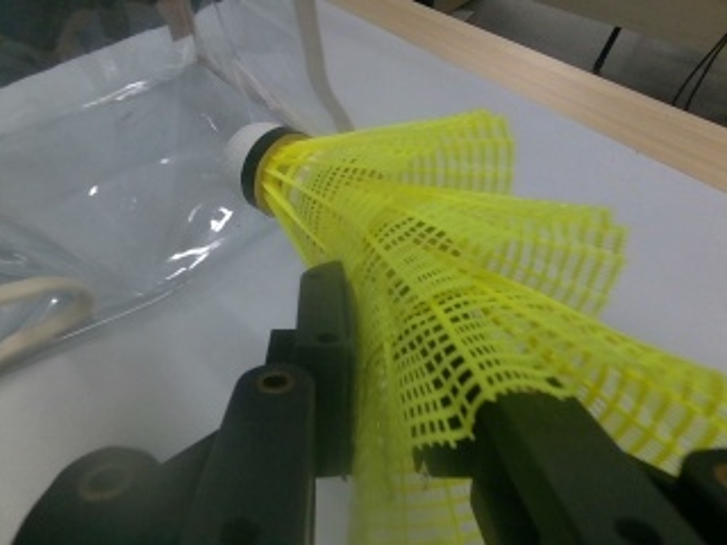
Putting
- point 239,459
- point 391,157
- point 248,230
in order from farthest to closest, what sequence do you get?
point 248,230 > point 391,157 > point 239,459

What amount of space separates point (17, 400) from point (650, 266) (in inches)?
12.78

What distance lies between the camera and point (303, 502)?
0.050m

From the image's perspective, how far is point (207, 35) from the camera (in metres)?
0.397

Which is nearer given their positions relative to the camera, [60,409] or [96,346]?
[60,409]

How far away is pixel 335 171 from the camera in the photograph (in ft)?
0.371

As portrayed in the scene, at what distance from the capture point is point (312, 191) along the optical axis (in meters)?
0.114

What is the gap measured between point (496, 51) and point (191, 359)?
0.388m

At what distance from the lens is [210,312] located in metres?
0.251

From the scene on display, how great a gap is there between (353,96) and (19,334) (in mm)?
273

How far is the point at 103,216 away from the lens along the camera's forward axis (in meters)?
0.291

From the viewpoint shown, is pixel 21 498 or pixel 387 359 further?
pixel 21 498

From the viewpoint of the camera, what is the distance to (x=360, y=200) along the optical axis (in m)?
0.101

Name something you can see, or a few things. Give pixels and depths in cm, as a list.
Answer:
- bag (62,171): 31.8 cm

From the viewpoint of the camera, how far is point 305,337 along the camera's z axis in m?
0.077

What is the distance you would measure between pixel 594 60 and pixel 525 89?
155.4 cm

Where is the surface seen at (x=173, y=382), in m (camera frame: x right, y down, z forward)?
(-0.089, 0.052, 0.226)

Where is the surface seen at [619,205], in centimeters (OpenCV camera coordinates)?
(15.0, -4.0, 30.3)
